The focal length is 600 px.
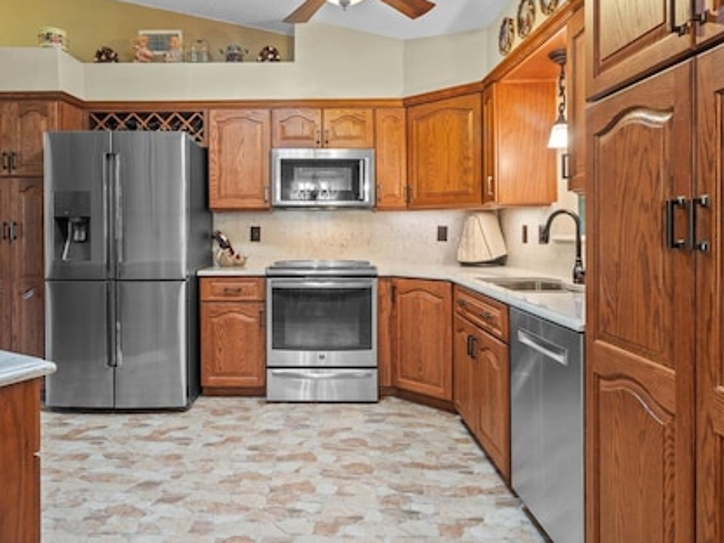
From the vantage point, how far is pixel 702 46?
1.26 metres

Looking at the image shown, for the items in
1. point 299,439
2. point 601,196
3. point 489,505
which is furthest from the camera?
point 299,439

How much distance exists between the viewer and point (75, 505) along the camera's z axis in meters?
2.36

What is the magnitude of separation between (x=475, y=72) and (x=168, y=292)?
2422 mm

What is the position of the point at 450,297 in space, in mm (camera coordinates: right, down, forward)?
(527, 157, 3669)

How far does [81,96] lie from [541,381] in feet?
12.1

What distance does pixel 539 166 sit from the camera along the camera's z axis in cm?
359

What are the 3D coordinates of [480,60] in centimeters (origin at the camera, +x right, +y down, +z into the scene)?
(75, -136, 393)

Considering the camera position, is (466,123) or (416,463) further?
(466,123)

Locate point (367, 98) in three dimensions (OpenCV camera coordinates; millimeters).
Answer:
(30, -1232, 4293)

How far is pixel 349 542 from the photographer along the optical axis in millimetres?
2148

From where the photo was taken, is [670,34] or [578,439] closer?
[670,34]

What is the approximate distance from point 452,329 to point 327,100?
6.12 ft

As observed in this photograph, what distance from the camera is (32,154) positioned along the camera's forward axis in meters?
3.87

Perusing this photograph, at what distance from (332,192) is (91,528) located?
2.73 m

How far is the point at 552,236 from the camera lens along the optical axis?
11.6ft

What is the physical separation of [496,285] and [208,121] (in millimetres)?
2422

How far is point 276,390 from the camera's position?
12.9 feet

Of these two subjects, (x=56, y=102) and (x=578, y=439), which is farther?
(x=56, y=102)

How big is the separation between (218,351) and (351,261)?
1193 millimetres

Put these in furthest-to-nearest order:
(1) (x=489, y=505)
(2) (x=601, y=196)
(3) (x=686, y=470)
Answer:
(1) (x=489, y=505) → (2) (x=601, y=196) → (3) (x=686, y=470)

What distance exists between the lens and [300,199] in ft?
13.9

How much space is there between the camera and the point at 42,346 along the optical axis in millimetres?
3864
